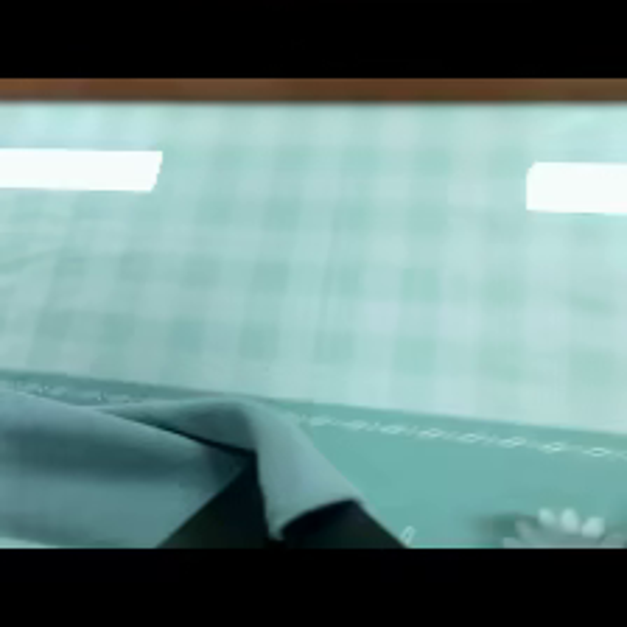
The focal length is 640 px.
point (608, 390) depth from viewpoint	57.0 centimeters.
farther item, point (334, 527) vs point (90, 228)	Point (90, 228).
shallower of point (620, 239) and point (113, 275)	Point (620, 239).
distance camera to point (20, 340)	70.6 centimeters.
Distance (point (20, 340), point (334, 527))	63.7 centimeters.
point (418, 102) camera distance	72.2 centimeters.
